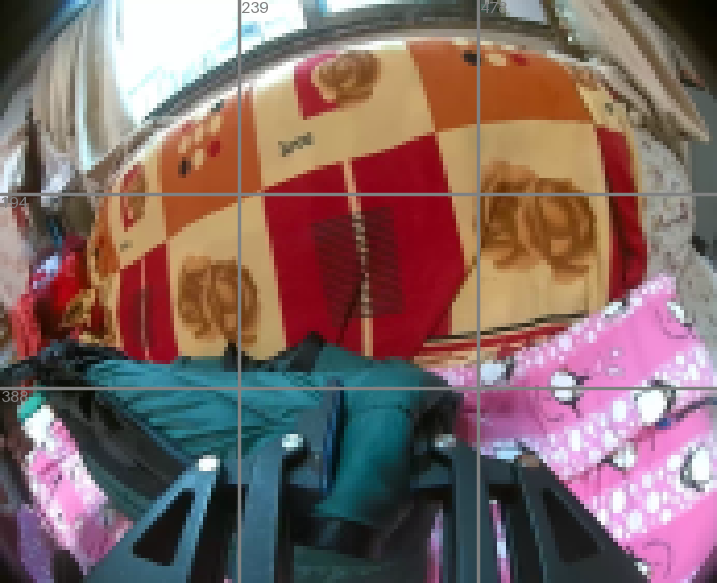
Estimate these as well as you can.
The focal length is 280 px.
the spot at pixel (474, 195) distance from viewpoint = 306 millimeters
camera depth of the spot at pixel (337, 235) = 355 millimeters
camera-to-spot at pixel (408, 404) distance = 99 millimeters
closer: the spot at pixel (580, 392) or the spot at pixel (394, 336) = the spot at pixel (580, 392)
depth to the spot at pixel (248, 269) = 393 millimeters
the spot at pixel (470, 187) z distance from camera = 304 millimeters
